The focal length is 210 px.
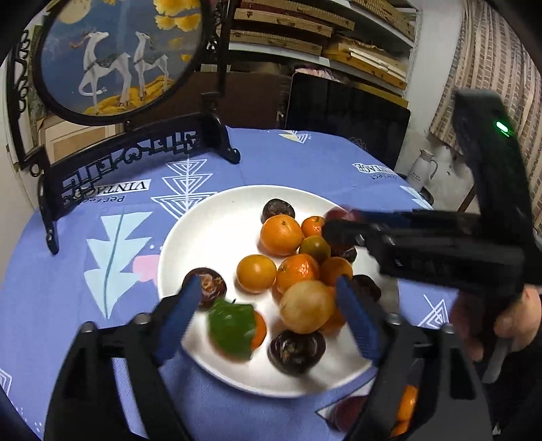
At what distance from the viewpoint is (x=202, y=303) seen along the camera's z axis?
16.9cm

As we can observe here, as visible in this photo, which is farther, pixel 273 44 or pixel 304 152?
pixel 273 44

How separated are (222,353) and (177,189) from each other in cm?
26.6

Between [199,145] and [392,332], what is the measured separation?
44.8cm

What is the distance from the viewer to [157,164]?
0.366 meters

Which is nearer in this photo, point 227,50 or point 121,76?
point 121,76

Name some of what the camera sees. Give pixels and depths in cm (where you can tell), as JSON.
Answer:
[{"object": "yellow-brown fruit", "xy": [306, 307], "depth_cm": 14.0}, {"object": "black carved stand", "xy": [211, 131], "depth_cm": 39.3}, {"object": "white plate", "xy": [210, 244], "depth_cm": 23.2}, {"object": "red fruit", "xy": [349, 410]}]

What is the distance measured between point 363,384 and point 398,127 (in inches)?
64.49

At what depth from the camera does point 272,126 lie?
1.112 metres

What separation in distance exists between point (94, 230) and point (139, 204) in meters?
0.084

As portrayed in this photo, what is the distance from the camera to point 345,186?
0.398 m

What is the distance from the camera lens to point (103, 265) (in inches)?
7.46

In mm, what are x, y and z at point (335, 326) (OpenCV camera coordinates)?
(60, 91, 162)

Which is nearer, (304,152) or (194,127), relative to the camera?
(194,127)

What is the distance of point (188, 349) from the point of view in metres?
0.125

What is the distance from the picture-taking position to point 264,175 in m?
0.387

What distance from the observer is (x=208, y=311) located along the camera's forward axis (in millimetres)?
174

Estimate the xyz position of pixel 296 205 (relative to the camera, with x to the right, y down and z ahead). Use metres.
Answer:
(0.040, -0.025, 0.293)
